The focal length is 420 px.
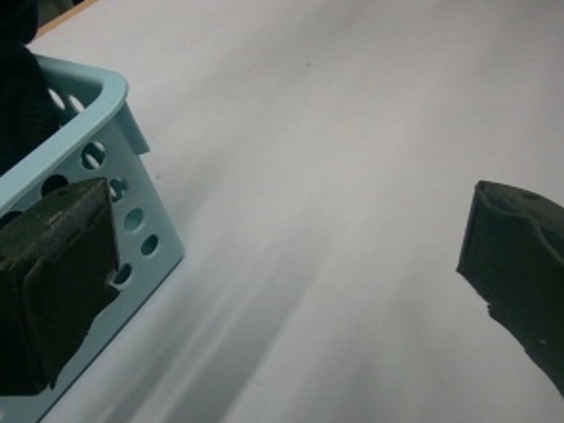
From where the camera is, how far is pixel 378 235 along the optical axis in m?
0.17

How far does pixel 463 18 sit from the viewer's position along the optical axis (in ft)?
0.89

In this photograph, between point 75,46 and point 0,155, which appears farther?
point 75,46

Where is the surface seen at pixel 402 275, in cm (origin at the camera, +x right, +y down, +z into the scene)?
(4.4, 2.4, 15.4)

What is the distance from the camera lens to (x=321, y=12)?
322 mm

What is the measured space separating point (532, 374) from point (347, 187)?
98mm

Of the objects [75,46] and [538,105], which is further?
[75,46]

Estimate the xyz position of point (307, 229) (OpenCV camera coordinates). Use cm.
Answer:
(1.1, 0.8, 17.7)

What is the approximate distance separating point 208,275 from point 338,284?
54 millimetres

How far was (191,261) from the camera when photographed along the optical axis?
0.583ft

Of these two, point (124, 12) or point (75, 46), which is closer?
point (75, 46)

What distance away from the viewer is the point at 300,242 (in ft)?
0.57

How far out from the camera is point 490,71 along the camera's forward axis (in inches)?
8.96

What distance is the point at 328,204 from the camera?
0.605 ft

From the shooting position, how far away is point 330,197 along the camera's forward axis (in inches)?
7.39

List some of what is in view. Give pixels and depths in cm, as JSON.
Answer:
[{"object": "basket", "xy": [128, 143], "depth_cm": 13.4}]

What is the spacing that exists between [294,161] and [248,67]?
0.11 metres

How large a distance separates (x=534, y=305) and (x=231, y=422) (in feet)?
0.31
